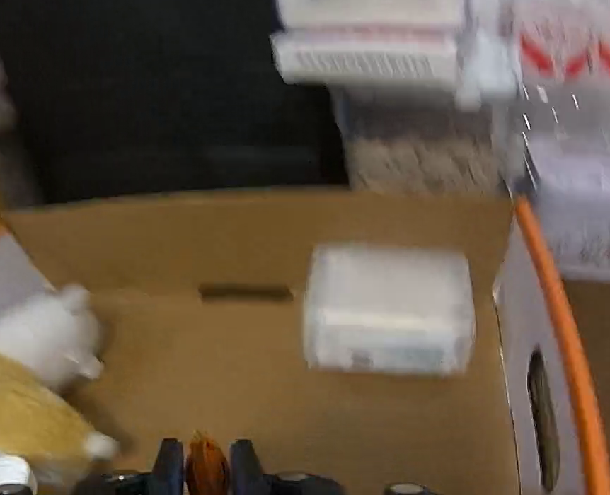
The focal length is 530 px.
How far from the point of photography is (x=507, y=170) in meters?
0.310

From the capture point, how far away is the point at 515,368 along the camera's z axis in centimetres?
23.9

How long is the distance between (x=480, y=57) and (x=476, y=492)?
229mm

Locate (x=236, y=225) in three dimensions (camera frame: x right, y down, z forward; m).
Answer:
(-0.039, -0.012, 0.301)

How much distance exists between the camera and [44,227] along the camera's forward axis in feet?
1.034

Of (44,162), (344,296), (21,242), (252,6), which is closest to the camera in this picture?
(344,296)

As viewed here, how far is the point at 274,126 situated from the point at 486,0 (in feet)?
0.623

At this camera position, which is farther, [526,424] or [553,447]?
[526,424]

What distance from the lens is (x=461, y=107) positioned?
0.957ft

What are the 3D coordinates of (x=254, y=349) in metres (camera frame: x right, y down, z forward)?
(-0.027, 0.055, 0.282)

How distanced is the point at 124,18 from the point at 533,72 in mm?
277

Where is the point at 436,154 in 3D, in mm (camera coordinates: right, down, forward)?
(80, -57, 309)

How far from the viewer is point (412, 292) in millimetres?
258

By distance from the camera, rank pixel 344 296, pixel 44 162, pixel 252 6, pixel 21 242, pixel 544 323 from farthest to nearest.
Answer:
pixel 44 162 > pixel 21 242 > pixel 252 6 > pixel 344 296 > pixel 544 323

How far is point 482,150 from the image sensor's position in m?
0.303

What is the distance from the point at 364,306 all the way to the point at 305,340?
34 mm

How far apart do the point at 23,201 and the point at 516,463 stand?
44.4 cm

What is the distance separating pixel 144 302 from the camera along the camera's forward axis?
12.81 inches

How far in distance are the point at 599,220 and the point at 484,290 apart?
0.092 metres

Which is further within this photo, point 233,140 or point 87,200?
point 87,200

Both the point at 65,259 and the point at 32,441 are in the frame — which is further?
the point at 65,259

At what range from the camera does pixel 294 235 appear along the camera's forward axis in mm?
299

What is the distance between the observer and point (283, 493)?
92mm
